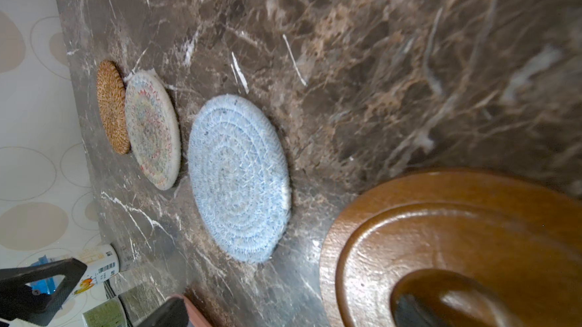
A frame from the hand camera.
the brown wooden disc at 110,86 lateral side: Left.
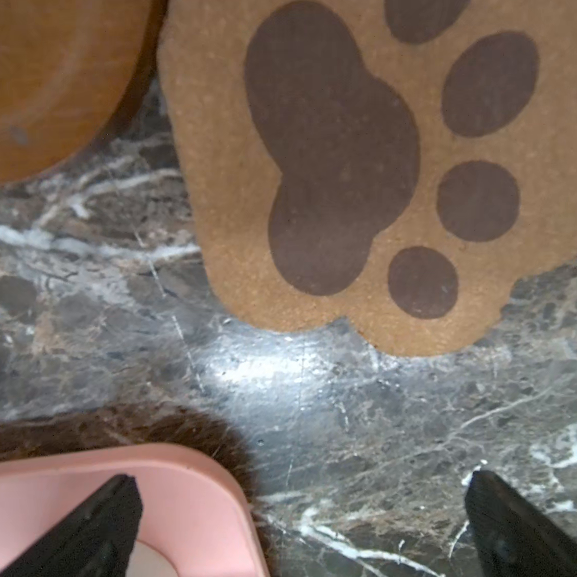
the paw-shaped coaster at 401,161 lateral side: Right.
